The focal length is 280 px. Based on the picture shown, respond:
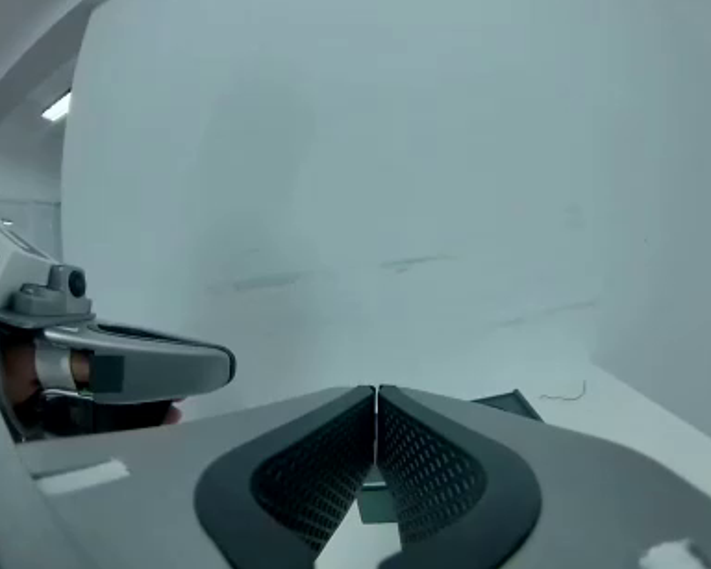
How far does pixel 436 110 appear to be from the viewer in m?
0.477

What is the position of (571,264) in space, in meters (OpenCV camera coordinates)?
(0.442, -0.034, 0.480)

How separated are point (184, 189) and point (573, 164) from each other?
85.8 centimetres

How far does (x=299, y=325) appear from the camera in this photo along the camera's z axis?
1.885ft

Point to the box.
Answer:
[506,406]

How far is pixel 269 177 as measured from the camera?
21.30 inches

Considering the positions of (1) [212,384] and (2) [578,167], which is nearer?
(1) [212,384]

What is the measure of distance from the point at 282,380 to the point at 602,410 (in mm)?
618

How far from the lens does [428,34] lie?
0.450m

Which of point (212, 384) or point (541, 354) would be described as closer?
point (212, 384)

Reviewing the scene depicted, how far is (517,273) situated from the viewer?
0.499 meters

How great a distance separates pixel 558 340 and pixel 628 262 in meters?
0.247

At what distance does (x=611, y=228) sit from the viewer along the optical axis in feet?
1.493

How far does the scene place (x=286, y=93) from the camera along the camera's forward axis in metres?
0.510

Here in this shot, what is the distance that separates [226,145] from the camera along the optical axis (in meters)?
0.543

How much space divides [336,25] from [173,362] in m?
0.700

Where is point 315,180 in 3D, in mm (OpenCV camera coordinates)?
(-81, -205, 530)

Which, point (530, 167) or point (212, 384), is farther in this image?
point (530, 167)
